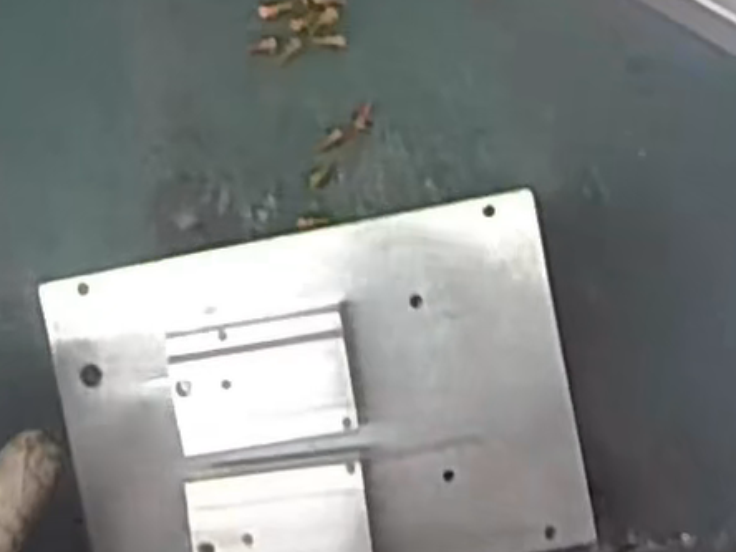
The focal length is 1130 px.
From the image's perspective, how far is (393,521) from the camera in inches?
15.01

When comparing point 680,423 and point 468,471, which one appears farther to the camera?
point 680,423

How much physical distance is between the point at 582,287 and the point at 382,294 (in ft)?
0.30

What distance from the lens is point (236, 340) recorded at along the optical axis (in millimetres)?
344

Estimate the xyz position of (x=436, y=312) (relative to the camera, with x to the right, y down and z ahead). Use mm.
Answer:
(22, 12, 377)

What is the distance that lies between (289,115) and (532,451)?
152 mm

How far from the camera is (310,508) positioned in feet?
1.13

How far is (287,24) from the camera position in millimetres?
418

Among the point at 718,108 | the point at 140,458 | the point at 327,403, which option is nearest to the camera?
the point at 327,403

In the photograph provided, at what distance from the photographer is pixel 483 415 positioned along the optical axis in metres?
0.38

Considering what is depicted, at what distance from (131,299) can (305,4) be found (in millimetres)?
129

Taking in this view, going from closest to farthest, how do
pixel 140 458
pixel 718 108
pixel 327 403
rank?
pixel 327 403
pixel 140 458
pixel 718 108

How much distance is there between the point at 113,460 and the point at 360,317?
0.322ft

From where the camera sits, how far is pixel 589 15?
42.2 cm

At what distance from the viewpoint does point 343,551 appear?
0.34 meters

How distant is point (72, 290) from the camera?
377mm

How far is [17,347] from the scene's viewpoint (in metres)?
0.43

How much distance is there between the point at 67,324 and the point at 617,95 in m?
0.21

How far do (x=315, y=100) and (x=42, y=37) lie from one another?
4.31 inches

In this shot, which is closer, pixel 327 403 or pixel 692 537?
pixel 327 403

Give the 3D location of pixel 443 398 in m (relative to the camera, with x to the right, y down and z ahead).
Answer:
(0.025, 0.041, 0.378)

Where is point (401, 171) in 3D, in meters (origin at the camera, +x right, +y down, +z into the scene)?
(0.012, -0.039, 0.425)

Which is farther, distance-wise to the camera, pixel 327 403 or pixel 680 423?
pixel 680 423
